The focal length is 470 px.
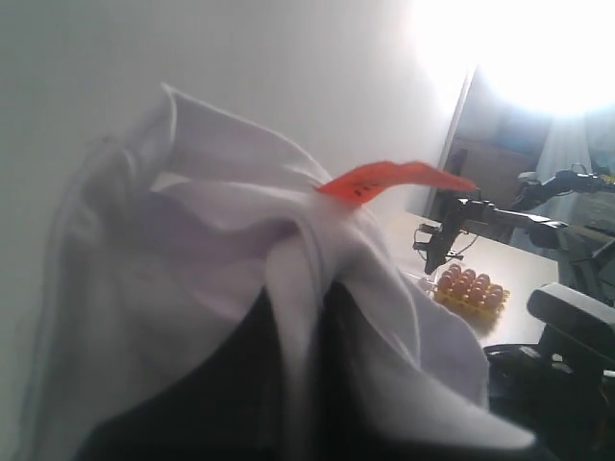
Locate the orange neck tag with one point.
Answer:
[383,179]

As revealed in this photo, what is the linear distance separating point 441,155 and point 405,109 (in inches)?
40.99

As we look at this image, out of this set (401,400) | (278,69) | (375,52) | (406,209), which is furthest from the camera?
(406,209)

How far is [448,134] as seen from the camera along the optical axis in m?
2.567

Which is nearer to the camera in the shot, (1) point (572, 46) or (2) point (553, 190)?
(2) point (553, 190)

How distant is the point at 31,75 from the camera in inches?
17.59

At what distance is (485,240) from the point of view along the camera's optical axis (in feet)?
6.917

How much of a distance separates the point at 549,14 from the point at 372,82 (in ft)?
7.395

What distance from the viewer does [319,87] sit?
1001mm

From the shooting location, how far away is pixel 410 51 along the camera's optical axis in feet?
4.828

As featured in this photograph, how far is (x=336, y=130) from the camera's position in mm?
1162

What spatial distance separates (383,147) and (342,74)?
51.9 centimetres

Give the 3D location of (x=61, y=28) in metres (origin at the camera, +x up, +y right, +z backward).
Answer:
(0.172, -0.232, -0.455)

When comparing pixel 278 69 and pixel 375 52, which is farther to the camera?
pixel 375 52

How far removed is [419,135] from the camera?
1958mm

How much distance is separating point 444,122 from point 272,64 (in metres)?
1.701

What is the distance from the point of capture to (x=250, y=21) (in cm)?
71.6

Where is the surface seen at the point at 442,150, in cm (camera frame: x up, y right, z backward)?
(31.9, 74.1, -256.8)
